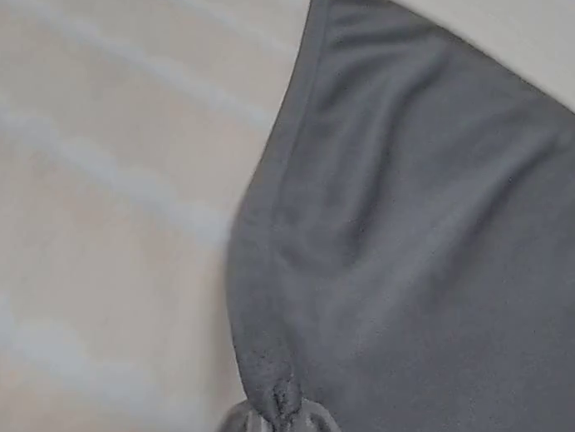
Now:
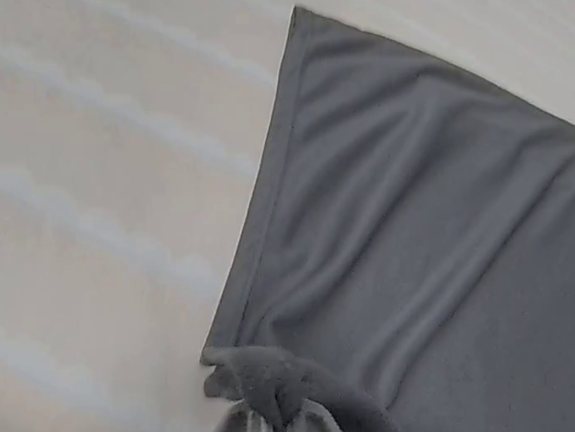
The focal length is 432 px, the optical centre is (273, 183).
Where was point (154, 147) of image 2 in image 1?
[156, 87]
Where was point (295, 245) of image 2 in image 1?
[316, 196]
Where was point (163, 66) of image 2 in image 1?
[167, 17]
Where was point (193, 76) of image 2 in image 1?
[199, 29]
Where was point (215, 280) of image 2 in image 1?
[225, 227]
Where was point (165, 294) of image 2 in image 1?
[164, 238]
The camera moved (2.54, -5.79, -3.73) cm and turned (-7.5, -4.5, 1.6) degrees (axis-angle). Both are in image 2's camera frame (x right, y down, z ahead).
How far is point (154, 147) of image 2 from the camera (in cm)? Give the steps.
Match in image 1: (156, 87)
Lens distortion: small
Without the rotation = (156, 87) rotated by (7.5, 4.5, -1.6) degrees = (185, 31)
Parallax in y = 31 − 147 = -116 px
Pixels from centre = 31 − 183 = -152 px
Depth = (focal length × move down − pixels from centre × move ahead) ÷ parallax = (432 × (-5.79) − (-152) × (-3.73)) ÷ (-116) = (-2501.28 − 566.96) ÷ (-116) = -3068.24 ÷ (-116) = 26.5 cm
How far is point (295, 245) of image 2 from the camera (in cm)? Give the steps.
Match in image 1: (316, 196)
Lens distortion: small
Without the rotation = (316, 196) rotated by (7.5, 4.5, -1.6) degrees = (351, 137)
Parallax in y = 137 − 245 = -108 px
Pixels from centre = 137 − 183 = -46 px
Depth = (focal length × move down − pixels from centre × move ahead) ÷ parallax = (432 × (-5.79) − (-46) × (-3.73)) ÷ (-108) = (-2501.28 − 171.58) ÷ (-108) = -2672.86 ÷ (-108) = 24.7 cm
